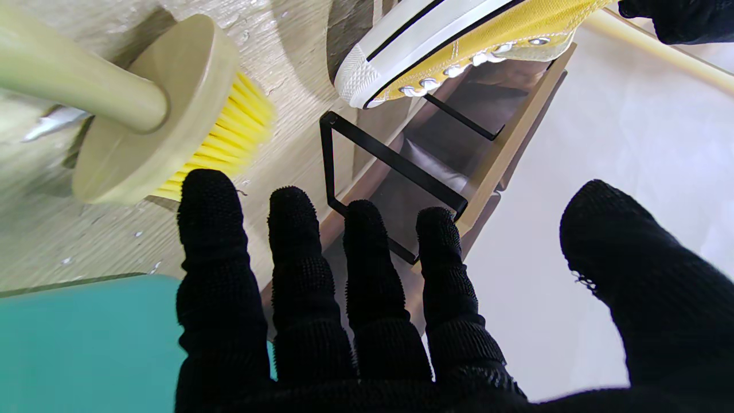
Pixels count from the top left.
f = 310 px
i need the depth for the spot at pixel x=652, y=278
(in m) 0.066 meters
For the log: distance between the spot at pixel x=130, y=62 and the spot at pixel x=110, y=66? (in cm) 3.0 centimeters
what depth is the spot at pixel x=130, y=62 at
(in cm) 12.0 centimeters
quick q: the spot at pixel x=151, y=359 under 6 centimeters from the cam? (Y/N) N
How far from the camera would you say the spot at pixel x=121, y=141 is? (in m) 0.116 meters
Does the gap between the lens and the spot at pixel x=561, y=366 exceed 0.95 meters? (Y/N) N
